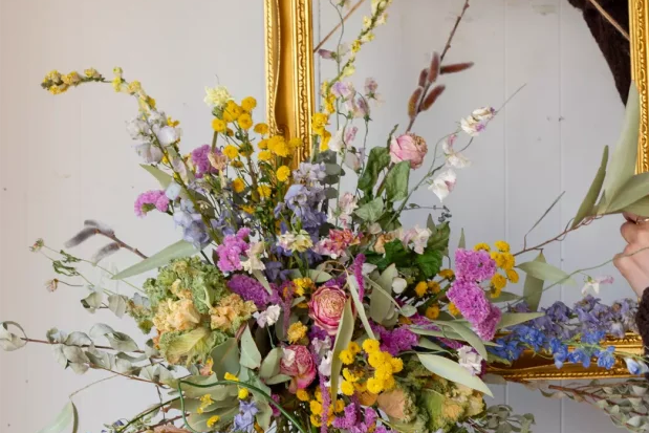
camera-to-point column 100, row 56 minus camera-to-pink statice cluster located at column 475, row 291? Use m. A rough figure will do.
0.4 meters.
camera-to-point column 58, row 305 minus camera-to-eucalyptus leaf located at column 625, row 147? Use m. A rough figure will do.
0.4 meters.
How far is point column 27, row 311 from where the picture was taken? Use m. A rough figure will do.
1.5 meters.
